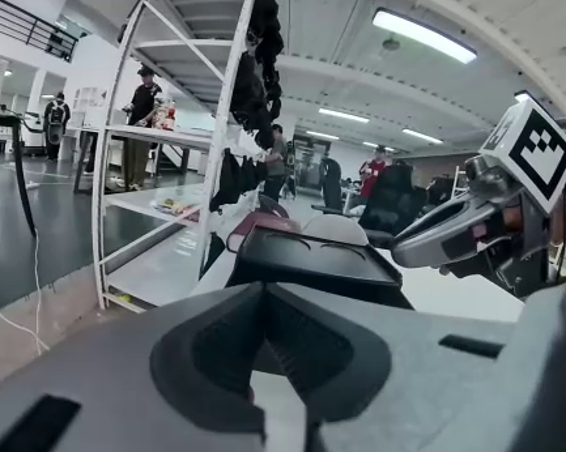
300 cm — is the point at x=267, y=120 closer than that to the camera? Yes.
